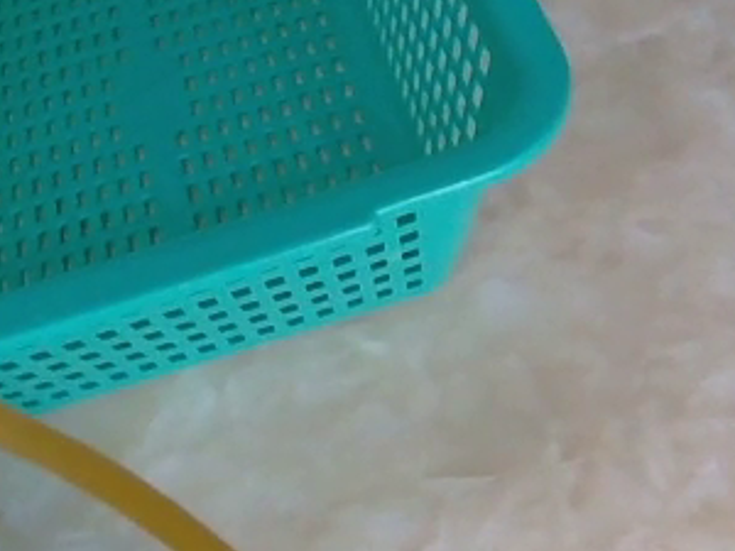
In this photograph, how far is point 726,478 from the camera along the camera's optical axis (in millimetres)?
297

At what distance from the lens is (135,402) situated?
13.55 inches

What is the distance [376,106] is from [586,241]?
10.3cm

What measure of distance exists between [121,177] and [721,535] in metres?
0.26

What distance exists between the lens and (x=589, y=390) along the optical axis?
32.0 cm

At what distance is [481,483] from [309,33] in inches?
8.61

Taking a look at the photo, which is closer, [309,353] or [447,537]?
[447,537]

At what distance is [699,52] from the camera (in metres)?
0.40

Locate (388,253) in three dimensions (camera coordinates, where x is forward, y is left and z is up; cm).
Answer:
(29.6, -0.6, 0.6)

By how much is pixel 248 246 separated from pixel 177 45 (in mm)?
224

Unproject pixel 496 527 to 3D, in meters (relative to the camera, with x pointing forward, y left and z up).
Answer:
(0.299, -0.041, -0.080)

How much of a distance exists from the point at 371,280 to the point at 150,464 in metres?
0.10

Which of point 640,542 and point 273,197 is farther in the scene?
point 273,197

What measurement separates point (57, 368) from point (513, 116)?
6.26 inches

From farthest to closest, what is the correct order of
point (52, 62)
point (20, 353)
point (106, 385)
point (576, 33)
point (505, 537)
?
point (52, 62) → point (576, 33) → point (106, 385) → point (505, 537) → point (20, 353)

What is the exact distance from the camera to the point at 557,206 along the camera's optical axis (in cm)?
36.4

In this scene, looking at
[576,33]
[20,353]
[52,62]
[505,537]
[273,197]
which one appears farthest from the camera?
[52,62]

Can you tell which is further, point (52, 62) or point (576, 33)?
point (52, 62)

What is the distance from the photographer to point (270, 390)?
0.34 m

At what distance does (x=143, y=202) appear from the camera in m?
0.39

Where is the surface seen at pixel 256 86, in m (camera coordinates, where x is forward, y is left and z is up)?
(0.418, 0.047, 0.080)

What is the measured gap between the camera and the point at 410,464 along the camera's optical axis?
316 millimetres

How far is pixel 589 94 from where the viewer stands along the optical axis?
1.288 feet
